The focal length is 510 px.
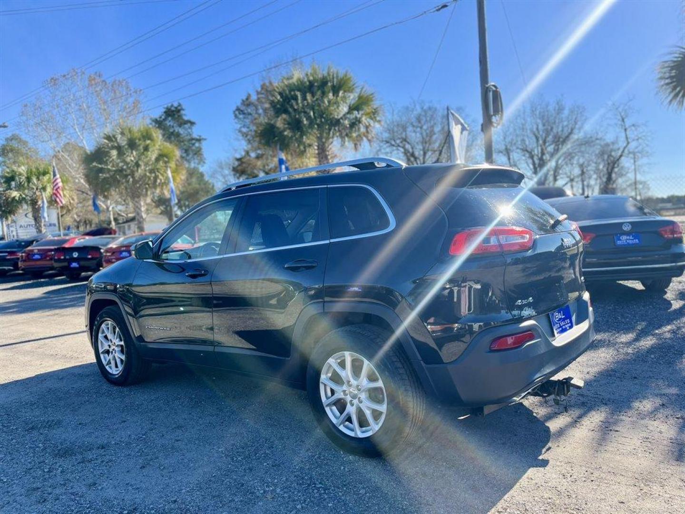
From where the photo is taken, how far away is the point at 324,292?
3.39 metres

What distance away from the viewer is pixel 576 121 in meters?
35.4

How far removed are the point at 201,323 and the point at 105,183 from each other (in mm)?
20874

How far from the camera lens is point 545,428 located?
12.0 feet

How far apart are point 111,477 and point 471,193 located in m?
2.94

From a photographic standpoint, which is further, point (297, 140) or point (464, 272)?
point (297, 140)

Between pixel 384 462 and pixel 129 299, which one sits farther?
pixel 129 299

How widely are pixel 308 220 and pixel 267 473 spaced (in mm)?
1739

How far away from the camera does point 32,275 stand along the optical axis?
1878 cm

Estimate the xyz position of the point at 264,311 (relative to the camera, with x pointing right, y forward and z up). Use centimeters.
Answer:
(-57, 375, -40)

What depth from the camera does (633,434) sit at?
3500 mm

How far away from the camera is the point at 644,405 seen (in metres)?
3.94

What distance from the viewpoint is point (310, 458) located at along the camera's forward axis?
3.39m

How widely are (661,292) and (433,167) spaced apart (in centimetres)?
592

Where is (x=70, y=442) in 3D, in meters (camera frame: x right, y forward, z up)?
(-2.05, 3.83, -1.39)

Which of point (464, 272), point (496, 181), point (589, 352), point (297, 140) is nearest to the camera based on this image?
point (464, 272)

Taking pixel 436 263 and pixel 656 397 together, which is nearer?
pixel 436 263

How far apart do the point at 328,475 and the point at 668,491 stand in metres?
1.91

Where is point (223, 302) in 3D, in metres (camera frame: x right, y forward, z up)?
(-0.94, 4.05, -0.37)

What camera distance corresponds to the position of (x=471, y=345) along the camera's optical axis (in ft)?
9.51

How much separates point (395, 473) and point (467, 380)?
77 centimetres

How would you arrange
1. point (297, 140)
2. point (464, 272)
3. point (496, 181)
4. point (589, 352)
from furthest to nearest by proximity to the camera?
point (297, 140), point (589, 352), point (496, 181), point (464, 272)

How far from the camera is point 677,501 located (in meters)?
2.71
